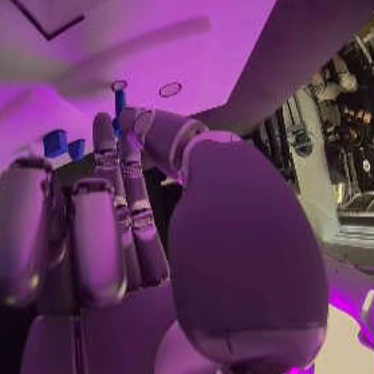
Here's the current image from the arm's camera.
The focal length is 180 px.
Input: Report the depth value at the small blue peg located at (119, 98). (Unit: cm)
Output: I'd estimate 12.7 cm.
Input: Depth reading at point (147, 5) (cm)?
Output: Roughly 7.5 cm from the viewpoint.
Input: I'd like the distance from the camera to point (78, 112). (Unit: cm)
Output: Around 14.0 cm.
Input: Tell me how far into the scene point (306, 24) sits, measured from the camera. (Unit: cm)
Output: Approximately 12.7 cm.
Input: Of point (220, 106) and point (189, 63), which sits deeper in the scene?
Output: That would be point (220, 106).
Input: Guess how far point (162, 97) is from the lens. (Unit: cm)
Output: 17.5 cm.
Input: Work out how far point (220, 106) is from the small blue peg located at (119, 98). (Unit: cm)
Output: That's roughly 18.8 cm.
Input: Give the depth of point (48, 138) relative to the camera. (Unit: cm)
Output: Its depth is about 14.1 cm.
